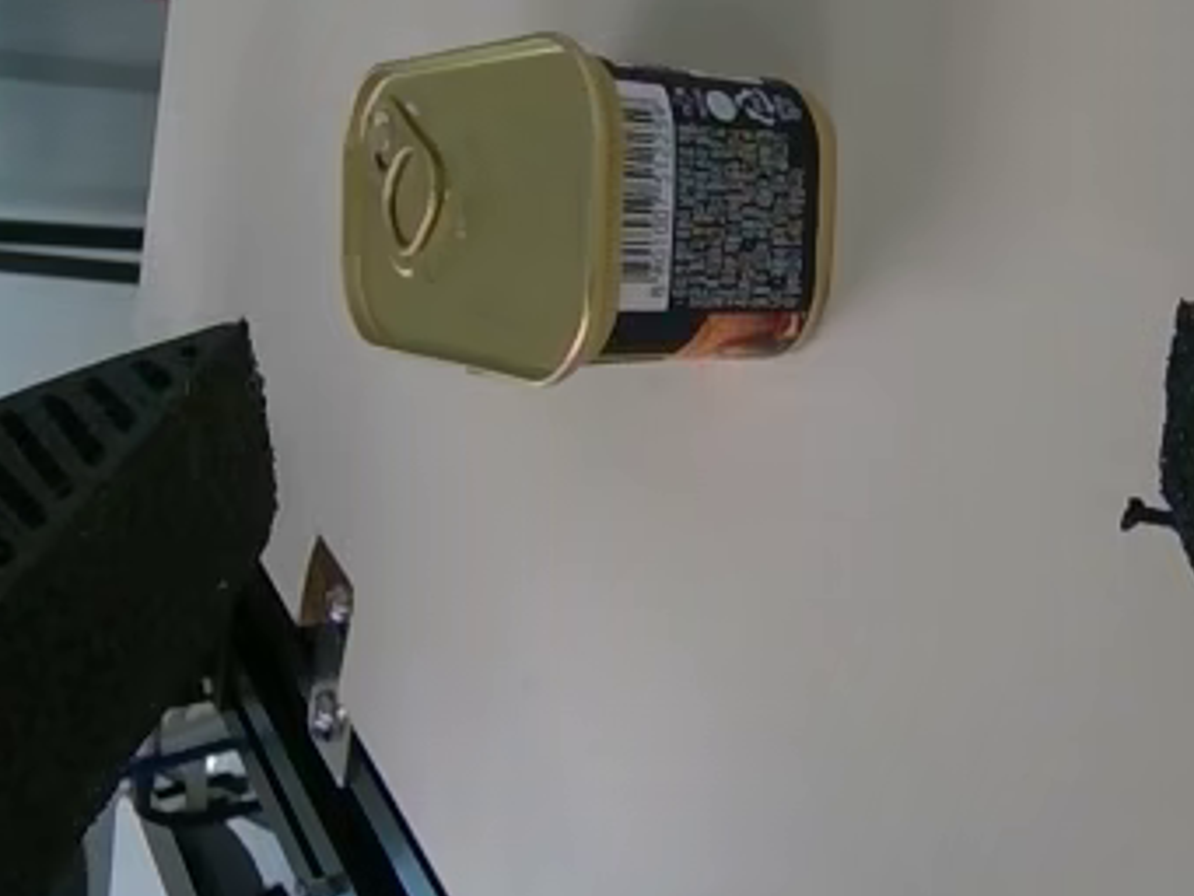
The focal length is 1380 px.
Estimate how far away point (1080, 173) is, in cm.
20.2
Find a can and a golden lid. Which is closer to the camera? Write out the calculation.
Can: at (558, 208), depth ~ 22.3 cm
Golden lid: at (477, 155), depth ~ 24.7 cm
Depths: 22.3 < 24.7
Closer to the camera: can
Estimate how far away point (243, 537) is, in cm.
11.6
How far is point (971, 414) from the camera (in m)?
0.22
